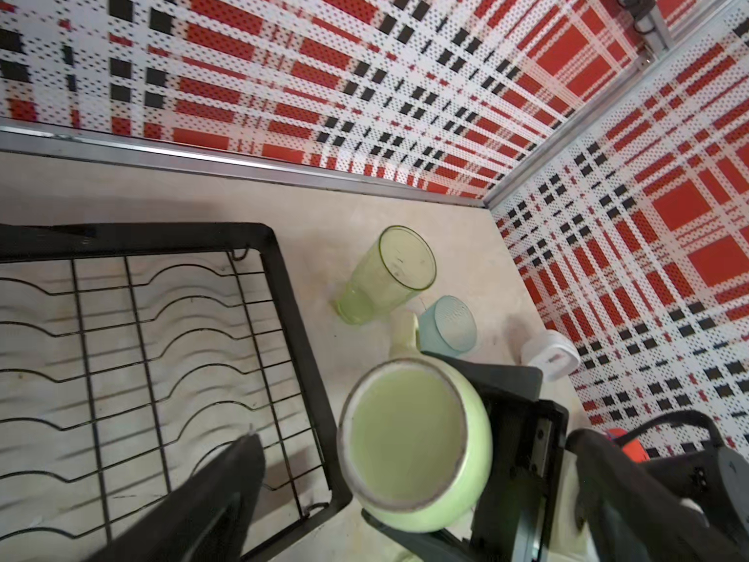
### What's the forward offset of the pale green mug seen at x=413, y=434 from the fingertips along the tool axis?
~1.4in

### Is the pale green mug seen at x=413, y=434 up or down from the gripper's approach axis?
down

